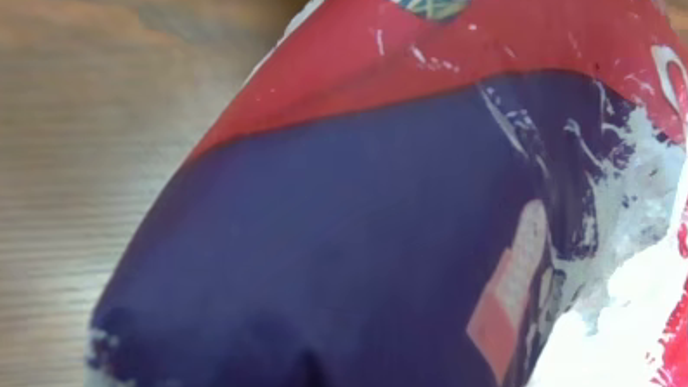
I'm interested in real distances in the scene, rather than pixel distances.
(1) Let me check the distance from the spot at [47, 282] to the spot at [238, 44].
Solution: about 10.4 centimetres
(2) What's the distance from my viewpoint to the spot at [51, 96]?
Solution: about 17.6 centimetres
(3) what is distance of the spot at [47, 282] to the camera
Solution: about 19.6 centimetres
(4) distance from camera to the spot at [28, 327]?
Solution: about 20.1 centimetres
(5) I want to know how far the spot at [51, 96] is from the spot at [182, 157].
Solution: about 4.3 centimetres
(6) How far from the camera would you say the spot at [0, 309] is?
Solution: about 19.7 centimetres
